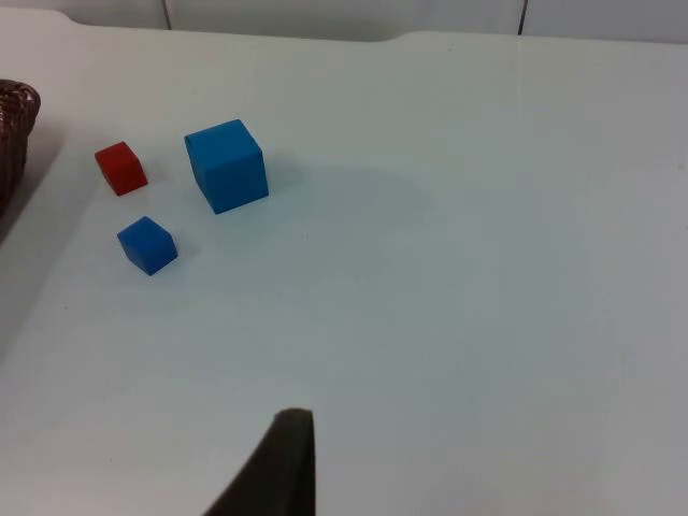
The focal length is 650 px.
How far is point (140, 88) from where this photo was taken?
0.673 metres

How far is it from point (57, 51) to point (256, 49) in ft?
0.710

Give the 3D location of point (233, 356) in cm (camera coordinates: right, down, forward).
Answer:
(-7.6, 5.6, 45.7)

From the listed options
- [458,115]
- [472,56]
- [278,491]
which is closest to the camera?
[278,491]

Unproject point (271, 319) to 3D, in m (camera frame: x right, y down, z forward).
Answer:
(-0.052, 0.032, 0.477)

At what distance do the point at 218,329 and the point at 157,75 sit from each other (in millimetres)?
344

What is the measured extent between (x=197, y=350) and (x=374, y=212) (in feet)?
0.620

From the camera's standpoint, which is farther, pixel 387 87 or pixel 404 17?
pixel 404 17

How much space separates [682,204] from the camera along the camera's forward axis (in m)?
0.547

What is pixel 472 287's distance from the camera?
49.3 cm

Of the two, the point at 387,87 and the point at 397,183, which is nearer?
the point at 397,183

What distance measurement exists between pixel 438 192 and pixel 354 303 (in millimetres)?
141

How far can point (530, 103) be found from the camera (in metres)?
0.645

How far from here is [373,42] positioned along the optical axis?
76.1 centimetres

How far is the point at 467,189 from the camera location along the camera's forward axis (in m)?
0.565

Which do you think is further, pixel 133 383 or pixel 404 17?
pixel 404 17

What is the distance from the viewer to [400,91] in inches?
26.09

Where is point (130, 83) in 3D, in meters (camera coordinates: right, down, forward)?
(-0.218, -0.199, 0.679)

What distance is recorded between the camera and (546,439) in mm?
412

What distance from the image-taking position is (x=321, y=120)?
63.3 cm

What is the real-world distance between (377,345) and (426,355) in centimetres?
3.4

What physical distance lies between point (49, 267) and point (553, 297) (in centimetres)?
38.5

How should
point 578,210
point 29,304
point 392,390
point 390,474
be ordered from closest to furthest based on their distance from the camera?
point 390,474 → point 392,390 → point 29,304 → point 578,210
